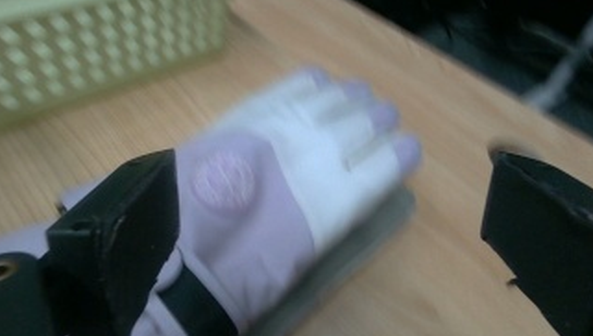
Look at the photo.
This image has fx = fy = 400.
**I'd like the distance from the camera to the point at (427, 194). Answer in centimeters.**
29.3

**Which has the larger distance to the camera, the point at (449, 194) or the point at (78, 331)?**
point at (449, 194)

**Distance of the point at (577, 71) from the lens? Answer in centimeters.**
140.7

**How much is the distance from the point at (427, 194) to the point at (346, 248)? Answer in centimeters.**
8.4

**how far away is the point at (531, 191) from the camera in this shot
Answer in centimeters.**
8.0

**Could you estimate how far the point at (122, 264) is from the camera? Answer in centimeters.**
6.9

